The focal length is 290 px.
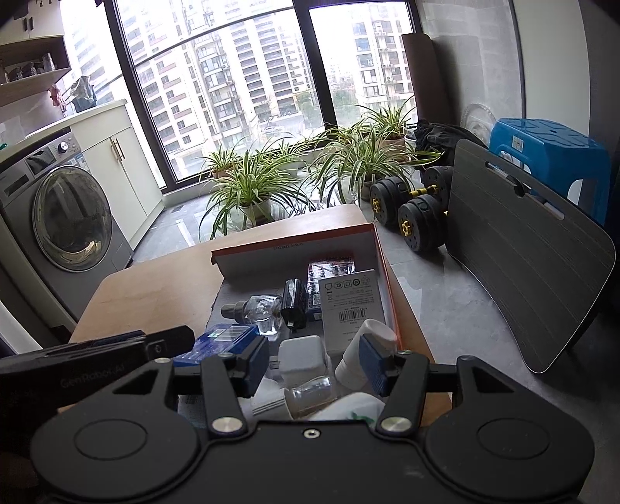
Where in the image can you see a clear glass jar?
(310, 394)

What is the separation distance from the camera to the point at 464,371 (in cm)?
7.5

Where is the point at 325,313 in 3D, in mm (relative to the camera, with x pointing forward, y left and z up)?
(274, -13, -40)

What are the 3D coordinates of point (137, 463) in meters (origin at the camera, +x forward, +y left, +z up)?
(0.038, 0.033, -0.036)

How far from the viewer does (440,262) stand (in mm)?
885

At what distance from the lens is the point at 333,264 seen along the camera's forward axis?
351mm

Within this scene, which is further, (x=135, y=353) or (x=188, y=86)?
(x=188, y=86)

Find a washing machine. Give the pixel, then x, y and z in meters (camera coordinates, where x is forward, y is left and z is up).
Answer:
(65, 217), at (0.908, 1.077, 0.241)

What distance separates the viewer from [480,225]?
69.3cm

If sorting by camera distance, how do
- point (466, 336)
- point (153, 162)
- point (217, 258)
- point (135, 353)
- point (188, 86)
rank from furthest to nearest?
point (153, 162) → point (188, 86) → point (466, 336) → point (217, 258) → point (135, 353)

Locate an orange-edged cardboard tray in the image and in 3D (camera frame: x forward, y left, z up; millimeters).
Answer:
(294, 242), at (375, 22, 39)

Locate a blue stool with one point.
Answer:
(550, 155)

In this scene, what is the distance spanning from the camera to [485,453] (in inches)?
1.61

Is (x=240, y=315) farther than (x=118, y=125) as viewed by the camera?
No

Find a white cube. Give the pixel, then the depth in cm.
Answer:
[302, 355], 25.4 cm

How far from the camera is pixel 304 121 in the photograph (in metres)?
1.733

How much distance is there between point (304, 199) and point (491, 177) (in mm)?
811

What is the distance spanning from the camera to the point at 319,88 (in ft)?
5.133

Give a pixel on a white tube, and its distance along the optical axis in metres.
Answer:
(350,364), 0.230 metres

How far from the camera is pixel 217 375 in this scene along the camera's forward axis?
8.0 centimetres

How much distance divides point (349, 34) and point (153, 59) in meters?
1.297

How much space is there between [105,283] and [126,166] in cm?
134.1

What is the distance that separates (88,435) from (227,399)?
3.8cm
